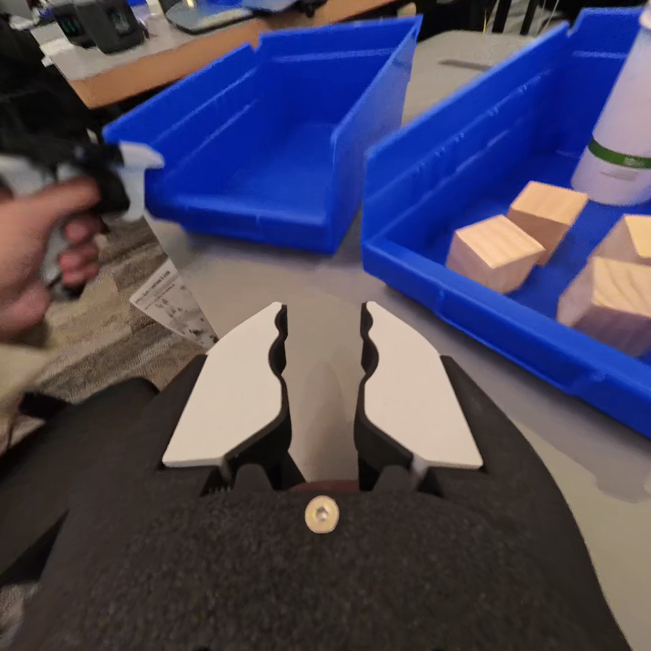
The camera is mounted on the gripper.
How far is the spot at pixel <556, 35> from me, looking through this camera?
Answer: 0.222 m.
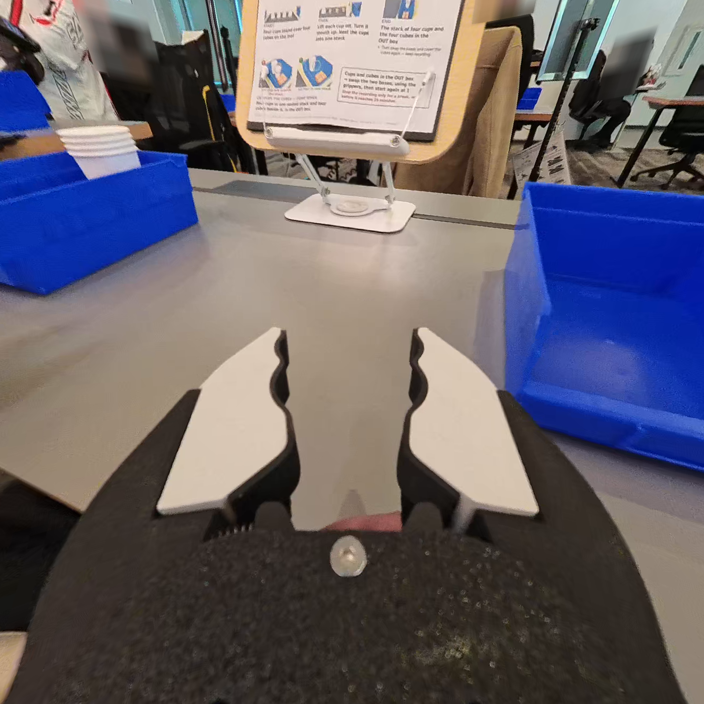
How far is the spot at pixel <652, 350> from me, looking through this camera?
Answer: 0.283 m.
